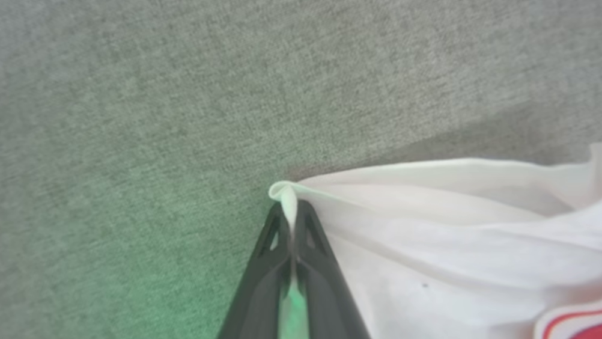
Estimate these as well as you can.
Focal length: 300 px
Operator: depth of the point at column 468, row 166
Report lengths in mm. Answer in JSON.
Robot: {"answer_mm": 99}
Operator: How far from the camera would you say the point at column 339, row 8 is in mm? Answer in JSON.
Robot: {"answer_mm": 92}
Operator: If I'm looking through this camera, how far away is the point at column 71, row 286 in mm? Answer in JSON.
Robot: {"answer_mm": 106}
